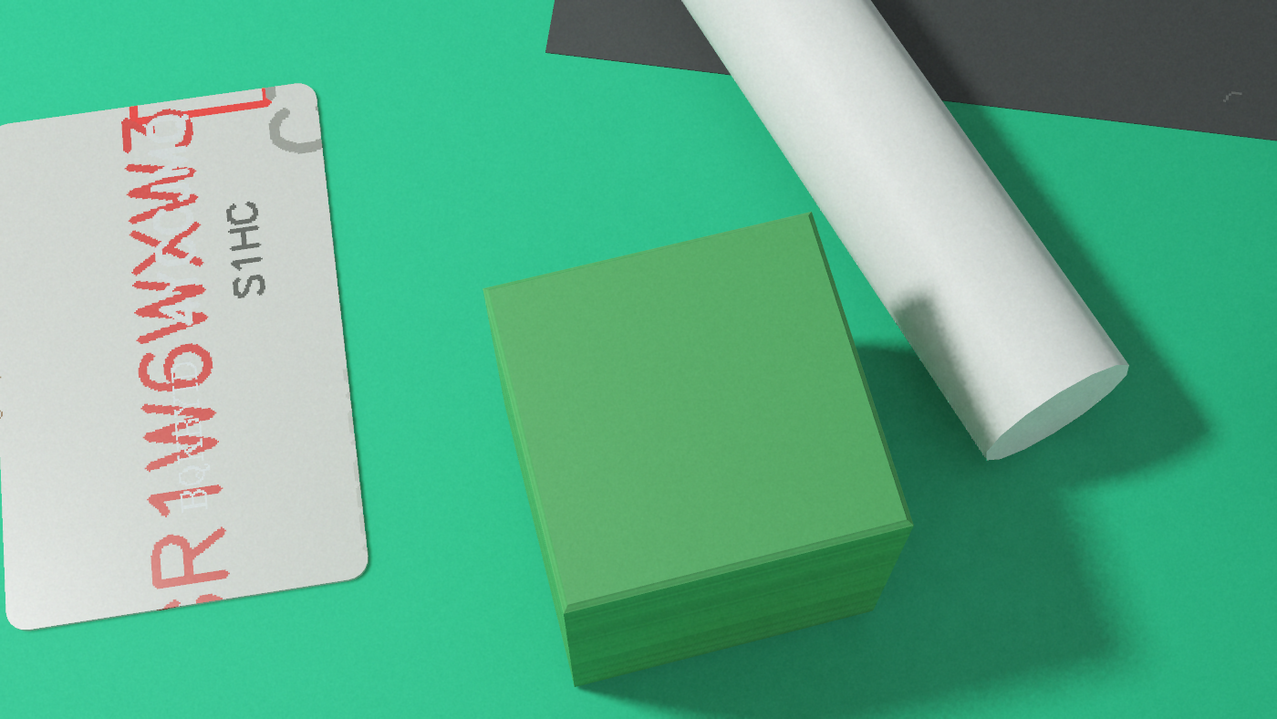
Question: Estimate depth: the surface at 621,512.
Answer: 9.3 in

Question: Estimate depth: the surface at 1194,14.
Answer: 12.4 in

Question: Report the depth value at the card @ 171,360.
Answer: 11.5 in

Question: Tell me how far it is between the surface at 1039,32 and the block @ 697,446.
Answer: 4.6 in

